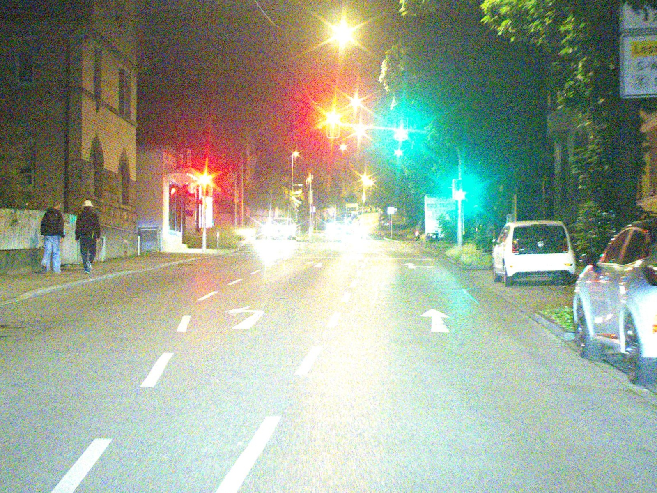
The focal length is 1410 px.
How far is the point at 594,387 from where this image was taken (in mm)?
13089

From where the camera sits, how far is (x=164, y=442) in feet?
31.6

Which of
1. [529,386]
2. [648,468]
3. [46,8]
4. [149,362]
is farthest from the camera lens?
[46,8]

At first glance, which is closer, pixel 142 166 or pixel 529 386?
pixel 529 386

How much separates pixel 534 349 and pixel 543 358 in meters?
1.20

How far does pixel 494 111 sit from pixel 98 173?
545 inches

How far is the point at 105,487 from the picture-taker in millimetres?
8109

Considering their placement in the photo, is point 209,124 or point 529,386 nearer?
point 529,386

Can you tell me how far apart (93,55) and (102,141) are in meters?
2.60

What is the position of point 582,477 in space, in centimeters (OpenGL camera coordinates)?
(155, -140, -857)

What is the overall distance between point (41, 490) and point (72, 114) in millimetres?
34057

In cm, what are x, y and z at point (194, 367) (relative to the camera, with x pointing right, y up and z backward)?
(-139, -124, -1452)

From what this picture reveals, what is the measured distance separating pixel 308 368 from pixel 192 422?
3.92 meters

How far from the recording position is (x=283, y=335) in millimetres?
18512

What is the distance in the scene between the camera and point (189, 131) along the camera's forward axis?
65.9 metres

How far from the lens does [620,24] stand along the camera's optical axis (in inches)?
695

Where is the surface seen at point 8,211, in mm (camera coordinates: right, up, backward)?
(-7144, 768, -31395)

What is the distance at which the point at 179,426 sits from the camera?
10501 mm

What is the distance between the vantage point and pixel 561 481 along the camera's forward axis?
8362 millimetres

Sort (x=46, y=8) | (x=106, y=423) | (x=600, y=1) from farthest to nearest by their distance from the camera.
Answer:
(x=46, y=8)
(x=600, y=1)
(x=106, y=423)

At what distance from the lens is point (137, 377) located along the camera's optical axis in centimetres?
1346

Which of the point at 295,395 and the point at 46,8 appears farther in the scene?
the point at 46,8

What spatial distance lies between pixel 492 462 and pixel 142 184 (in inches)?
1606
